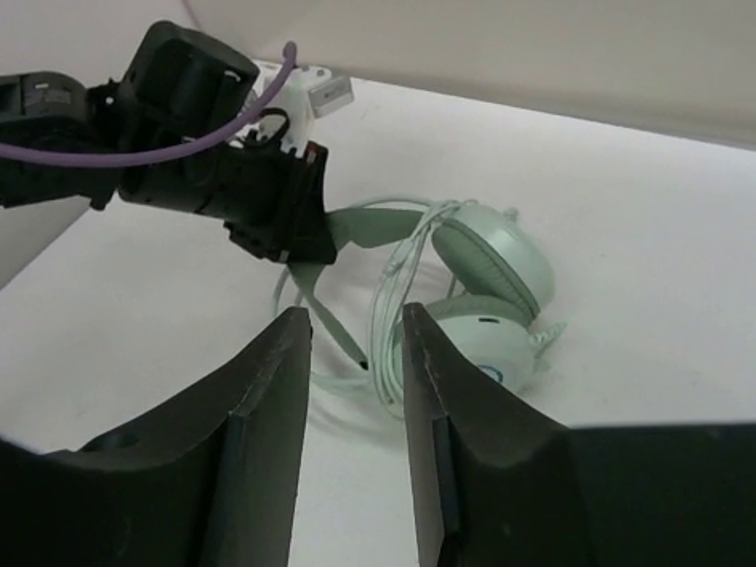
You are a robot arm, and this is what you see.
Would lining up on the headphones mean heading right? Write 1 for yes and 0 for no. 1
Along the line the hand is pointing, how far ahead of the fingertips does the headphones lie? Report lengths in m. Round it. 0.19 m
